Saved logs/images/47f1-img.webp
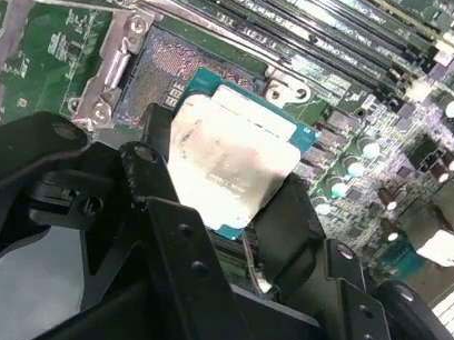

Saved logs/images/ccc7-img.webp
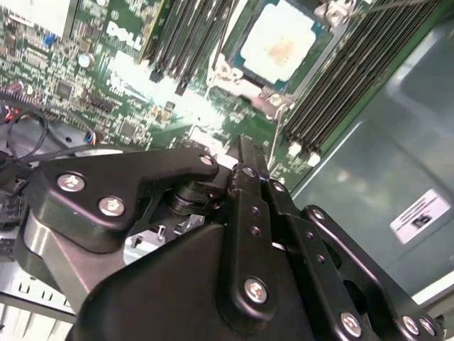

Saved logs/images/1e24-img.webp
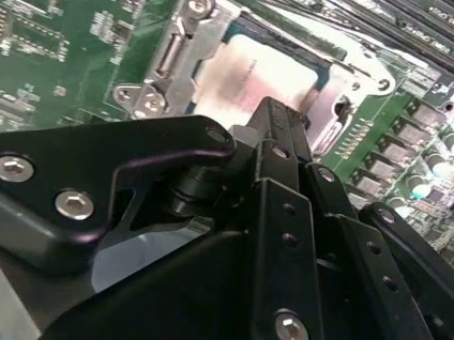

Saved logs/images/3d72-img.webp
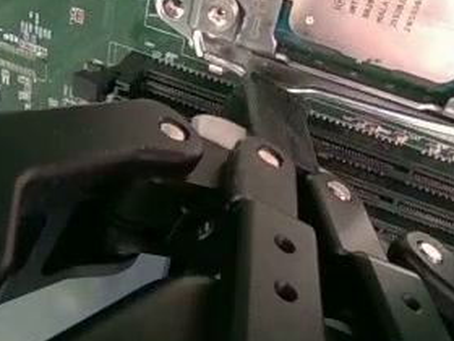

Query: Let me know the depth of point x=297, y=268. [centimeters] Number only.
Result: 9.2
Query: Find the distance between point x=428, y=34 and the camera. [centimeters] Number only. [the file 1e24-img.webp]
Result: 16.0
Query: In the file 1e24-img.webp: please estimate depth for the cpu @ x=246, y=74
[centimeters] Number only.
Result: 16.7
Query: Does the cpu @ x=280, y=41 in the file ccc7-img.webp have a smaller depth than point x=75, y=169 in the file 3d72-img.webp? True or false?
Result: False
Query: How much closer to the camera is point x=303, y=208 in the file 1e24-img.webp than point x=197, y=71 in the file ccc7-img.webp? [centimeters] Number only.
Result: 12.2
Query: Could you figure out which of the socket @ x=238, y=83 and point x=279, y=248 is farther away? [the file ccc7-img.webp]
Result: socket @ x=238, y=83
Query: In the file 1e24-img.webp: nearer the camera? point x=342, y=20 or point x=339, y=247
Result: point x=339, y=247
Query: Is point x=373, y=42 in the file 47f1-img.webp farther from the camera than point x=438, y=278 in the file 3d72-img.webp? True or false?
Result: True
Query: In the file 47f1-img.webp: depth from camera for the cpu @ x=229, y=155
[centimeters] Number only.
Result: 14.8
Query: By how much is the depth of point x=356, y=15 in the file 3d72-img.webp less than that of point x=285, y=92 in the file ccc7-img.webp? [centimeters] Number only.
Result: 8.8
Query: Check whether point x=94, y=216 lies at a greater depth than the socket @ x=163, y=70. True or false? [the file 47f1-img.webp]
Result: False
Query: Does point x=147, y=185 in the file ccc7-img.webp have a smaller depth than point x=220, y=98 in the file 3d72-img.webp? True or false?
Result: True
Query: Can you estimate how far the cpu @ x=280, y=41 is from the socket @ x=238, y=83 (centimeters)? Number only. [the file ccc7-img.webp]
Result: 4.2
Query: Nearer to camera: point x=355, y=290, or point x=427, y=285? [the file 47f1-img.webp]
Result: point x=355, y=290
